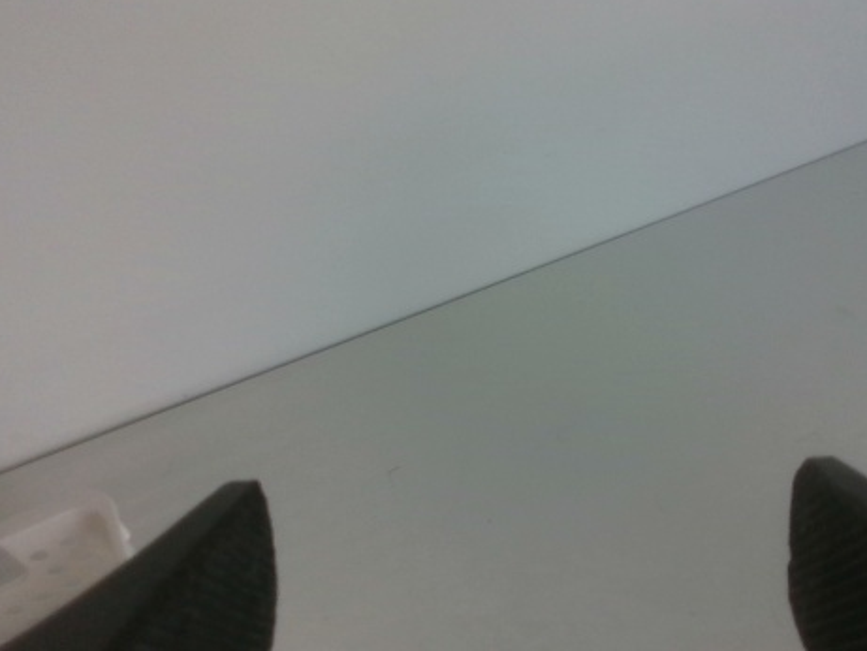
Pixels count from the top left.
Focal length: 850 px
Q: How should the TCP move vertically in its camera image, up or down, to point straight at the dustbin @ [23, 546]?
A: Down
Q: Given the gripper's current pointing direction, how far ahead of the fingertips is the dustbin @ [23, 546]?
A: Approx. 24.3 cm
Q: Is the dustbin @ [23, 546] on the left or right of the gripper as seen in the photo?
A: Left
